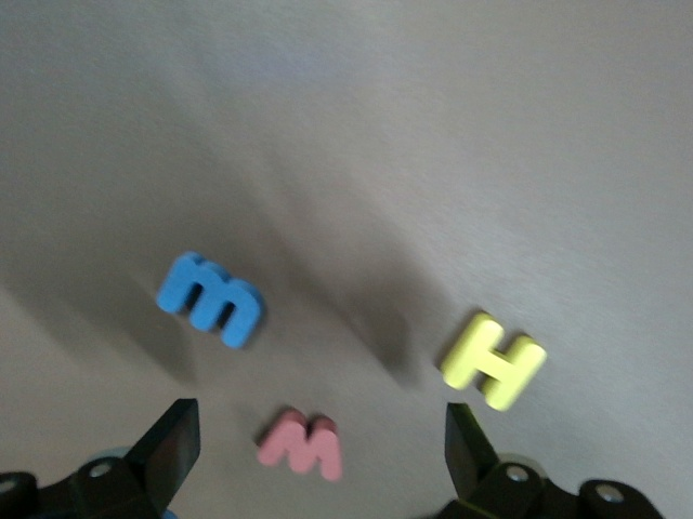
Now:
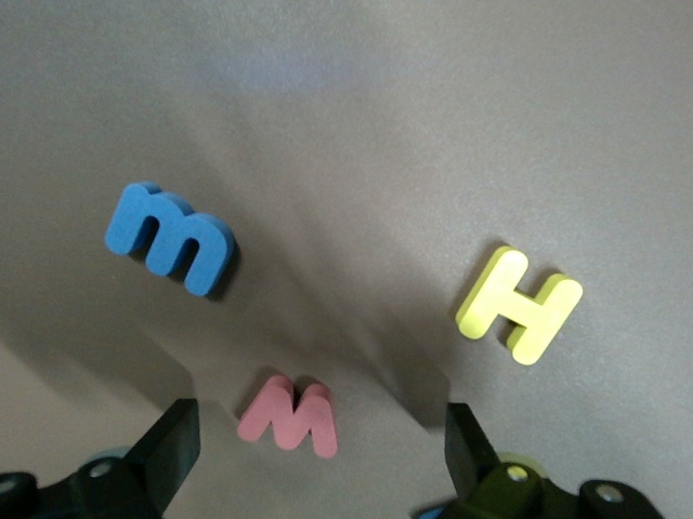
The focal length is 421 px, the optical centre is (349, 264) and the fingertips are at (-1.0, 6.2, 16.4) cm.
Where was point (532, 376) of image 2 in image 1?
[504, 419]
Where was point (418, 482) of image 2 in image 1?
[406, 502]
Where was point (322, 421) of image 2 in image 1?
[330, 450]
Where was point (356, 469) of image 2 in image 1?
[356, 490]
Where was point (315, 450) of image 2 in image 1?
[323, 474]
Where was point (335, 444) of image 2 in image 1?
[339, 470]
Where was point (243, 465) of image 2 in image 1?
[261, 485]
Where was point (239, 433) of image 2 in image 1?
[259, 458]
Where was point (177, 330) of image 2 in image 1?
[211, 372]
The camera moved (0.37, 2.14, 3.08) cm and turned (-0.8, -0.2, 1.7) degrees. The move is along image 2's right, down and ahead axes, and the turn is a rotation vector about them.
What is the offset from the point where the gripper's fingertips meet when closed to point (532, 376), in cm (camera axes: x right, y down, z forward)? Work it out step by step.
Same point in image 1: (504, 419)
Lens distortion: small
Corrected for the turn = (504, 419) rotated by (0.8, 0.2, -1.7) degrees = (509, 408)
Disparity in y = 408 − 376 = 32 px
Pixels from centre = 408 − 264 = 144 px
Depth = (focal length × move down − pixels from centre × move ahead) ÷ disparity = (421 × 2.14 − 144 × 3.08) ÷ 32 = (900.94 − 443.52) ÷ 32 = 457.42 ÷ 32 = 14.3 cm
Right of the camera = (x − centre x) × depth ÷ focal length = (532 − 349) × 14.3 ÷ 421 = 6.2 cm
Down from the camera = (y − centre y) × depth ÷ focal length = (376 − 264) × 14.3 ÷ 421 = 3.8 cm
From the fingertips = (right, down, depth) − fingertips = (6.2, 3.8, 14.3) − (-1.0, 6.2, 16.4) = (7.2, -2.4, -2.1) cm
If I closed now, would that point be between the fingertips? no
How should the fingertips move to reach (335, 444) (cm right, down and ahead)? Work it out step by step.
Same point in image 1: (339, 470)
Lens distortion: small
Corrected for the turn = (339, 470) rotated by (0.8, 0.2, -1.7) degrees = (347, 463)
Disparity in y = 463 − 444 = 19 px
Pixels from centre = 463 − 264 = 199 px
Depth = (focal length × move down − pixels from centre × move ahead) ÷ disparity = (421 × 2.14 − 199 × 3.08) ÷ 19 = (900.94 − 612.92) ÷ 19 = 288.02 ÷ 19 = 15.2 cm
Right of the camera = (x − centre x) × depth ÷ focal length = (335 − 349) × 15.2 ÷ 421 = -0.5 cm
Down from the camera = (y − centre y) × depth ÷ focal length = (444 − 264) × 15.2 ÷ 421 = 6.5 cm
From the fingertips = (right, down, depth) − fingertips = (-0.5, 6.5, 15.2) − (-1.0, 6.2, 16.4) = (0.5, 0.3, -1.2) cm
If I closed now, would that point be between the fingertips? yes
